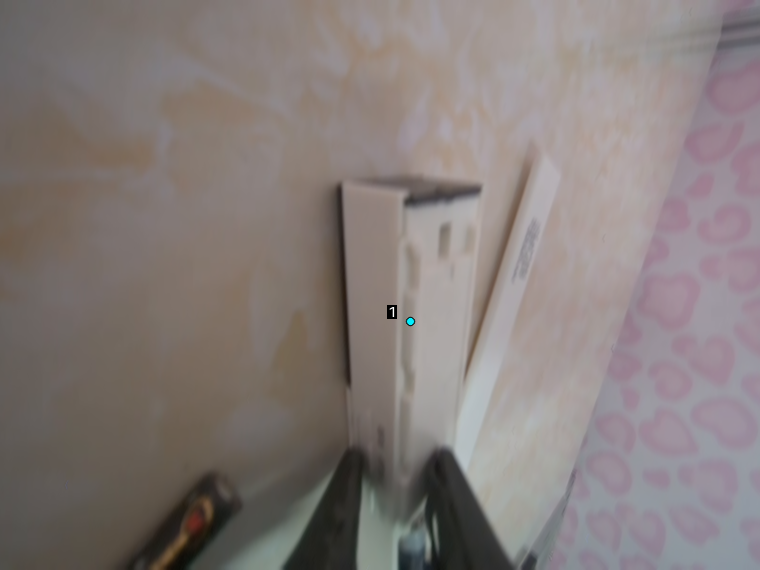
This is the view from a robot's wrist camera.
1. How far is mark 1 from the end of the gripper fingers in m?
0.050
